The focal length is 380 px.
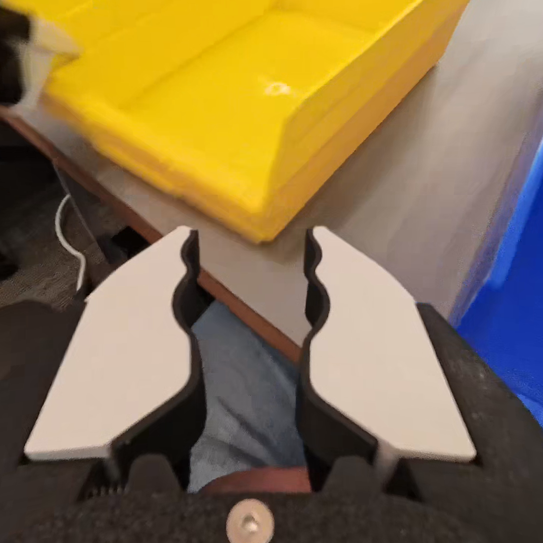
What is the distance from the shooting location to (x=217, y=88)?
331 millimetres

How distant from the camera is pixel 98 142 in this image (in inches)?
10.28

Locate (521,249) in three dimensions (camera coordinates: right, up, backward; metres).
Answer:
(0.154, 0.015, -0.245)

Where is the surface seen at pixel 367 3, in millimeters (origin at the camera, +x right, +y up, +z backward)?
(89, 253, -356)

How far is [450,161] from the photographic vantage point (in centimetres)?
28.7

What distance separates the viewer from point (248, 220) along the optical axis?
21.8 cm

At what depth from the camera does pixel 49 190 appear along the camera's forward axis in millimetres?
1185

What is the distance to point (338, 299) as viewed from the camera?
0.095m

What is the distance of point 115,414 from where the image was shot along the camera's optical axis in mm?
66

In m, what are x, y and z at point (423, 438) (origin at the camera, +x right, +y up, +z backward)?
(0.025, -0.027, -0.066)

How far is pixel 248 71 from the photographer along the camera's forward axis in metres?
0.343

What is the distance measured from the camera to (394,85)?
0.889 feet
